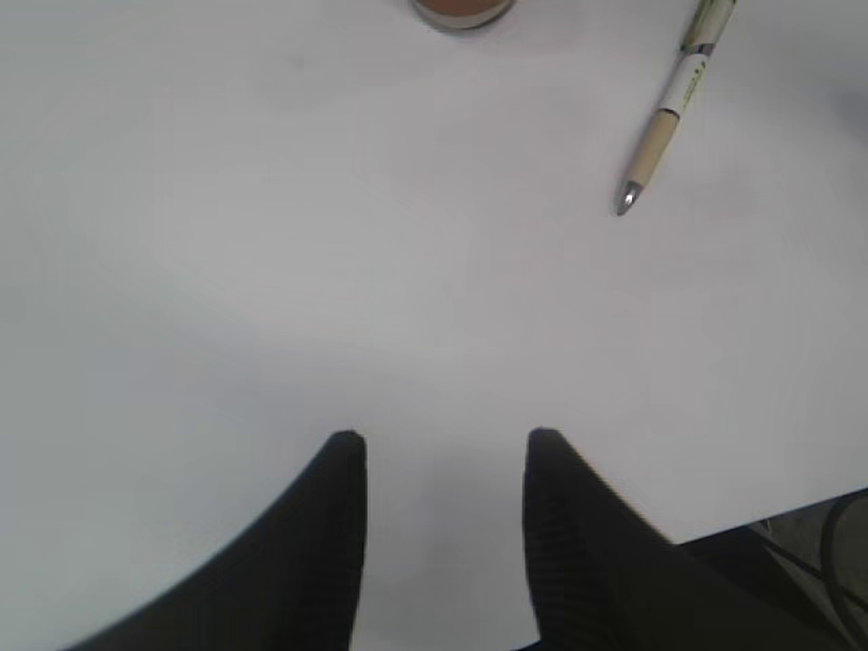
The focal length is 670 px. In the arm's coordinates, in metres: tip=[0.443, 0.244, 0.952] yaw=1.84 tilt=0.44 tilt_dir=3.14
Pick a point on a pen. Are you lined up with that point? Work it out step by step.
Pen: pixel (658, 141)
Where the gripper would land: (389, 395)
Offset right in the image ~ 0.127 m
Offset up in the image ~ 0.121 m
Image right, in the arm's axes = (cos(yaw), sin(yaw)) = (cos(1.84), sin(1.84)) = (-0.266, 0.964)
Image up, in the arm's axes = (-sin(yaw), cos(yaw)) = (-0.964, -0.266)
Move = offset right * image right + offset up * image up = 0.127 * (-0.266, 0.964) + 0.121 * (-0.964, -0.266) = (-0.150, 0.090) m
New position = tip + move = (0.443, 0.244) + (-0.150, 0.090) = (0.293, 0.334) m
Distance to move = sqrt((-0.150)**2 + 0.090**2) = 0.175 m
Lined up (within 0.02 m)? 0.175 >= 0.02, so no
